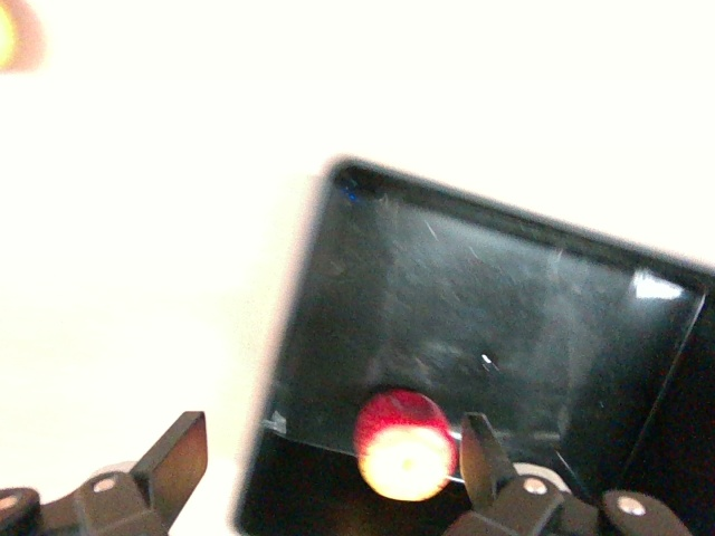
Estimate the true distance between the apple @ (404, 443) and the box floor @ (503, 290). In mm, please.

136

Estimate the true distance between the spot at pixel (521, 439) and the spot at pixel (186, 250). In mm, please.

310

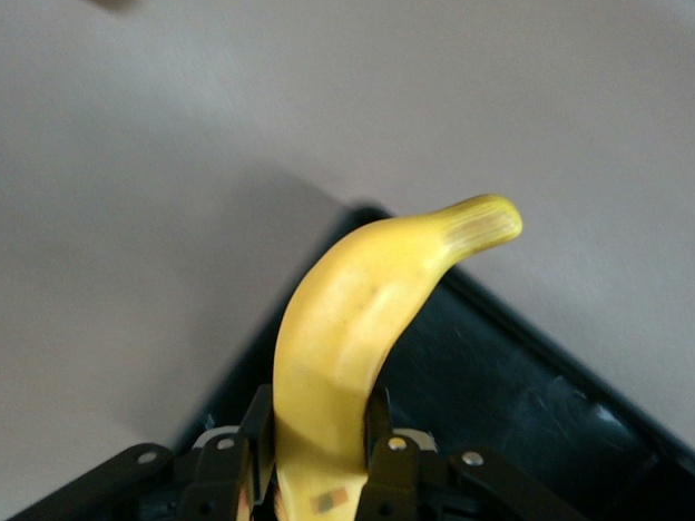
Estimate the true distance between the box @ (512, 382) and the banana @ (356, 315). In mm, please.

241

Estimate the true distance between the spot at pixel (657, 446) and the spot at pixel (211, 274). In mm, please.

372

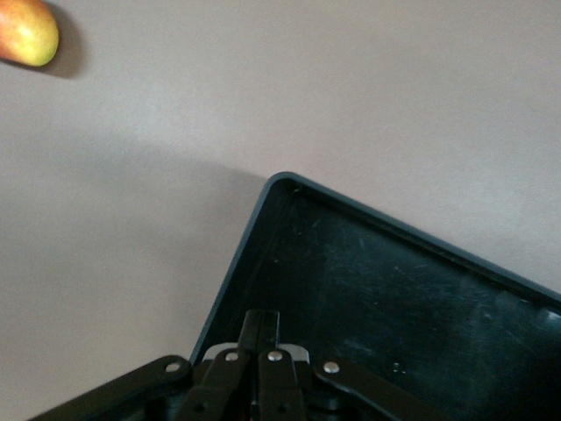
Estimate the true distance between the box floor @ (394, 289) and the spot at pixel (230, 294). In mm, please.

146

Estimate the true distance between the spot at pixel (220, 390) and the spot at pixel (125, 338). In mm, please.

284

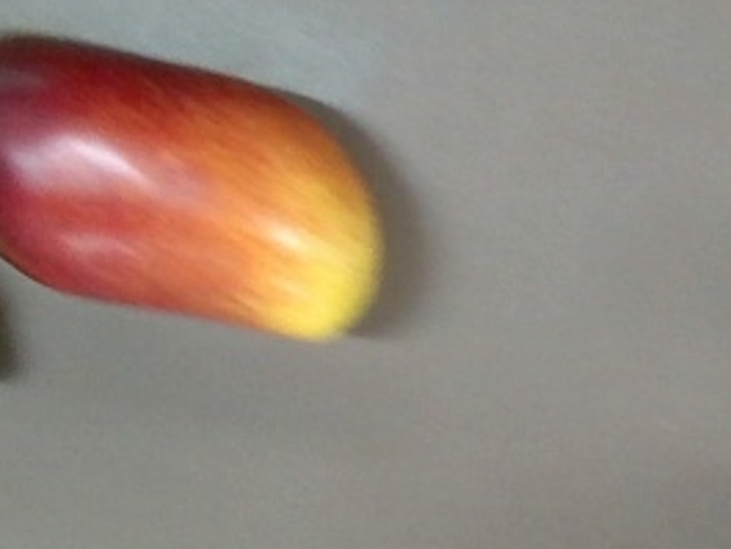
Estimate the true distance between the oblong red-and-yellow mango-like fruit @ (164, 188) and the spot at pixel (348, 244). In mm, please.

45

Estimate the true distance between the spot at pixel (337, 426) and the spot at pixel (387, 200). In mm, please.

67

